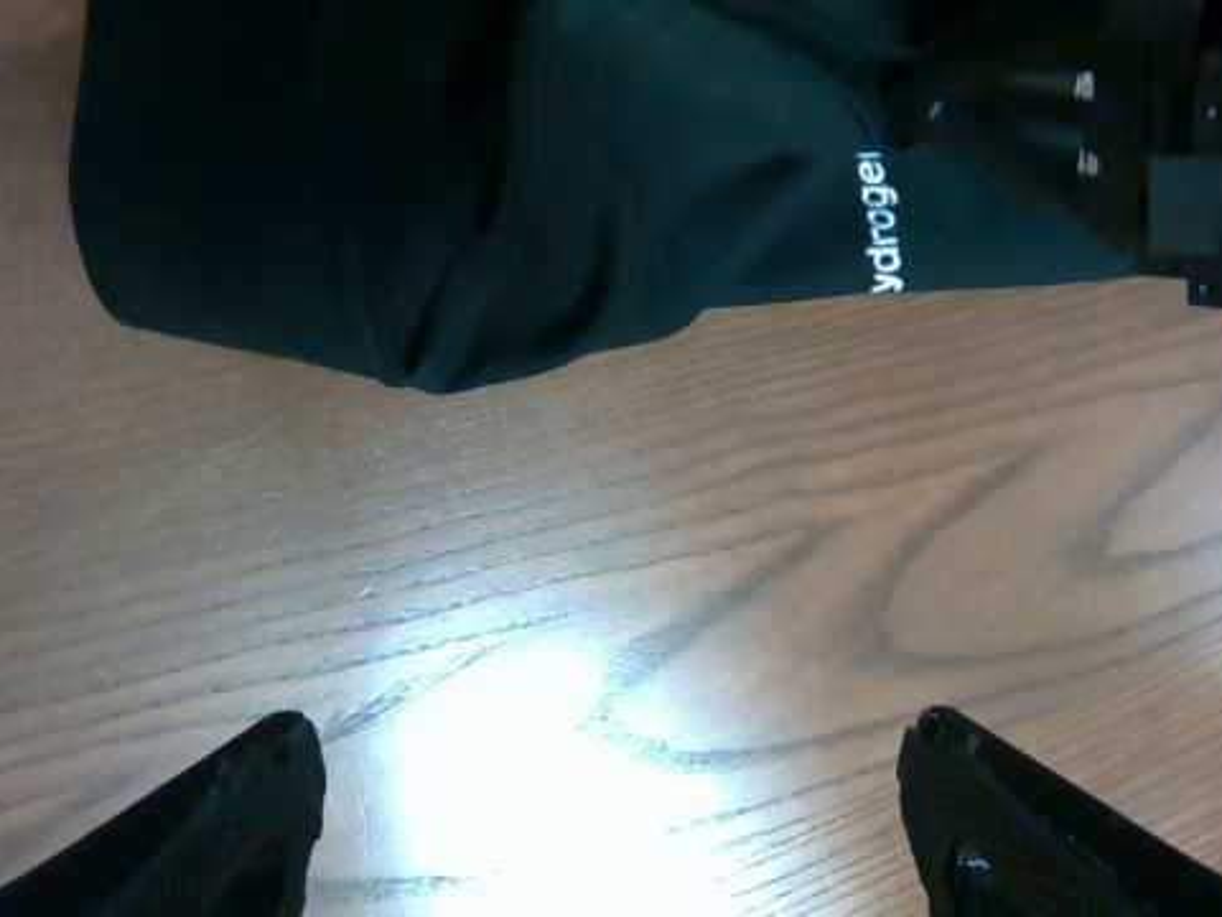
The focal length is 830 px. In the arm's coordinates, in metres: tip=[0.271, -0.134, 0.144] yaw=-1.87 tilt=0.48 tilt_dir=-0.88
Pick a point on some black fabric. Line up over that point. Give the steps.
Black fabric: at (431, 194)
Spot straight below the gripper: (465, 544)
Gap right in the picture ≈ -0.011 m
Gap up in the picture ≈ 0.095 m
Picture right, in the arm's axes = (cos(yaw), sin(yaw)) = (cos(-1.87), sin(-1.87)) = (-0.295, -0.956)
Picture up, in the arm's axes = (-sin(yaw), cos(yaw)) = (0.956, -0.295)
Move = gap right × picture right + gap up × picture up = -0.011 × (-0.295, -0.956) + 0.095 × (0.956, -0.295) = (0.094, -0.018) m
New position = tip + move = (0.271, -0.134) + (0.094, -0.018) = (0.365, -0.152) m
Distance to move = √(0.094² + (-0.018)²) = 0.096 m
Lined up before moving (within 0.02 m)? 0.096 ≥ 0.02, so no
